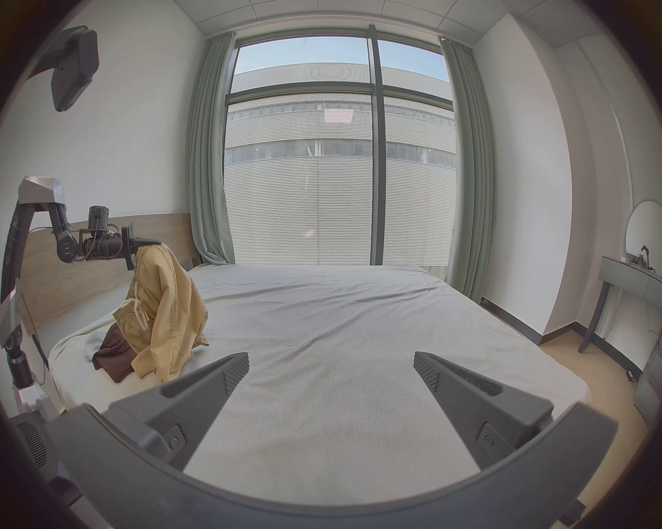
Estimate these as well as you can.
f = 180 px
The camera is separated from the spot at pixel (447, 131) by 1.25 m.
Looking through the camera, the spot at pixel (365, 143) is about 1.38 m away.
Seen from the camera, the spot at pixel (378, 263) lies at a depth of 1.50 m.
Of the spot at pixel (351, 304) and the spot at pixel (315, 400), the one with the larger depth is the spot at pixel (351, 304).
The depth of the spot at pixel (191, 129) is 1.09 m.
